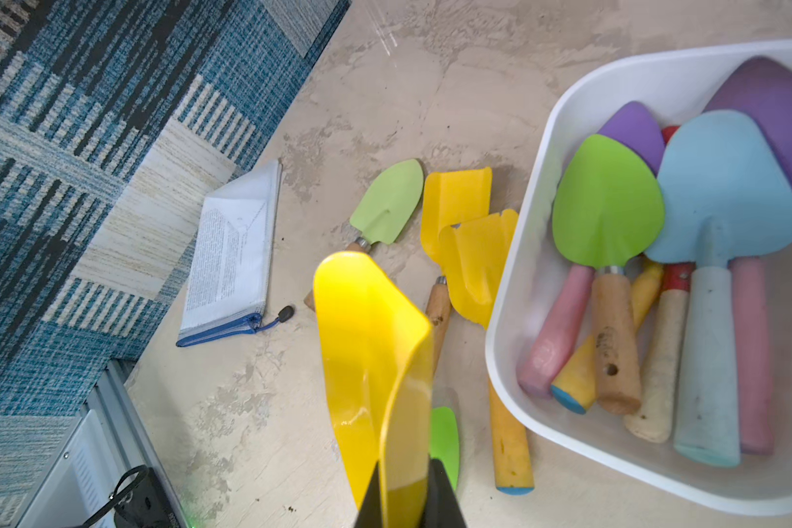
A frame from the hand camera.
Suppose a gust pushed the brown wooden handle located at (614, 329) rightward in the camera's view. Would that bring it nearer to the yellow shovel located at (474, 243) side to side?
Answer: no
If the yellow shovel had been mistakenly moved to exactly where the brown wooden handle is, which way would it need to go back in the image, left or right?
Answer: left
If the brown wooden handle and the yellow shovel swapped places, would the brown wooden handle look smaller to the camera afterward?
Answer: yes
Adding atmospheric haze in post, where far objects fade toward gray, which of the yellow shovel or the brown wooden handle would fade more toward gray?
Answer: the yellow shovel
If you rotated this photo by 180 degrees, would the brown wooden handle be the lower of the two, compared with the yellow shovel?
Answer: no
